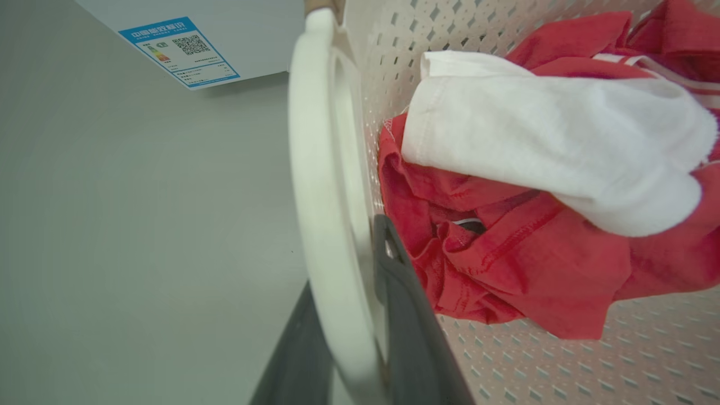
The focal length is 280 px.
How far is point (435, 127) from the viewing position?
14.1 centimetres

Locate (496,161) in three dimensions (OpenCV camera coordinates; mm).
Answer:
(64, -25, 128)

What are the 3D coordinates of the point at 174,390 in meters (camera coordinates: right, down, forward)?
(-0.158, 0.150, 0.226)

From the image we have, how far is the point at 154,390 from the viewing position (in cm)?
22.6

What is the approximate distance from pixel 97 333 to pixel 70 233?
0.304 feet

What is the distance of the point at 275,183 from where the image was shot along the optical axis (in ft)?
0.78

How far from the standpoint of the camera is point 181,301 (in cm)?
23.0

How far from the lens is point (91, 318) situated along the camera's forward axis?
0.23 m

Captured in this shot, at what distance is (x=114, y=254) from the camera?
9.16 inches

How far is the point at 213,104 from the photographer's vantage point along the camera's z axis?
9.38 inches

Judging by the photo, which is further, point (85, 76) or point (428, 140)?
point (85, 76)

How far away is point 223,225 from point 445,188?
181 millimetres

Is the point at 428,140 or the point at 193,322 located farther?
the point at 193,322

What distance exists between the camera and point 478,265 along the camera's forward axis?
163 millimetres

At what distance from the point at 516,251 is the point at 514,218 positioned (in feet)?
0.06

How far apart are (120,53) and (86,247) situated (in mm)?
181

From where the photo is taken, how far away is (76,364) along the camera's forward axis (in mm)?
230

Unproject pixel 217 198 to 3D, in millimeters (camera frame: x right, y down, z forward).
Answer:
(-120, -14, 232)

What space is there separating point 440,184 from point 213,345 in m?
0.23

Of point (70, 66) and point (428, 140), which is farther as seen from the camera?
point (70, 66)

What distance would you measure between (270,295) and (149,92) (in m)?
0.21
